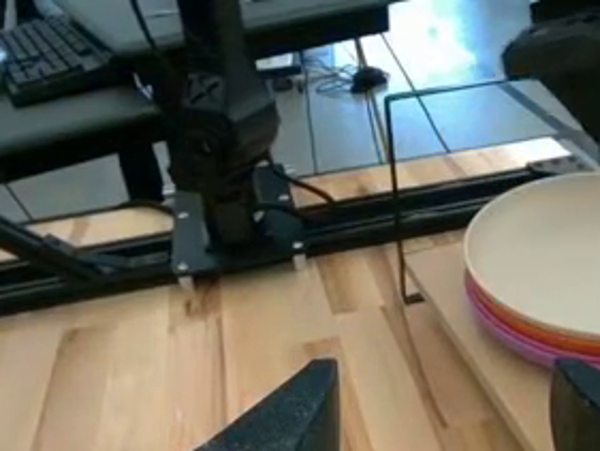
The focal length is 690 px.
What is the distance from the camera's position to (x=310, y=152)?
304.6 cm

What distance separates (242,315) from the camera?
613 mm

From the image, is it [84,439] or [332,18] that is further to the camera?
[332,18]

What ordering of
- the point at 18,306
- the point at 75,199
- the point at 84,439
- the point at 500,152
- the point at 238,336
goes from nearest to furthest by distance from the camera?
the point at 84,439 → the point at 238,336 → the point at 18,306 → the point at 500,152 → the point at 75,199

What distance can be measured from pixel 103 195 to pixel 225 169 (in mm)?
404

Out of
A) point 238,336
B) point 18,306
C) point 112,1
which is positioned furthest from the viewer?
point 112,1

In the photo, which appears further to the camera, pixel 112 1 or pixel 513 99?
pixel 513 99

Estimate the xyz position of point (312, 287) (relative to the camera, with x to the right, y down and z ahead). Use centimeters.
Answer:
(1.4, 5.7, 63.5)

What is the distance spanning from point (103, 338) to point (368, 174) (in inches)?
14.42

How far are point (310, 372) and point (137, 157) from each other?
0.90m

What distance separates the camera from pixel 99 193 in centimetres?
97.8

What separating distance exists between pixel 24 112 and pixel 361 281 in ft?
1.91

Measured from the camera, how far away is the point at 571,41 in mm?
352

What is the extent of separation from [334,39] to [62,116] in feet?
1.30

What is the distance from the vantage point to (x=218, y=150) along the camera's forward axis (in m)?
0.61

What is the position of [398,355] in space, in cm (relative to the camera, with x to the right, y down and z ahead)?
(7.8, 10.2, 53.4)

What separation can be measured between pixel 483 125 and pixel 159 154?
8.013 feet

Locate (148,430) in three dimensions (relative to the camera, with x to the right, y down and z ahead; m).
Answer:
(-0.106, 0.146, 0.503)

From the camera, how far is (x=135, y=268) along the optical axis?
26.45 inches

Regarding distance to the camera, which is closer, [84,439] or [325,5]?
[84,439]

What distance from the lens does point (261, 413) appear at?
0.275ft

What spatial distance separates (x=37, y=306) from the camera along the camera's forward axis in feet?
2.19

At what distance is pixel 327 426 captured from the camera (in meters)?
0.09
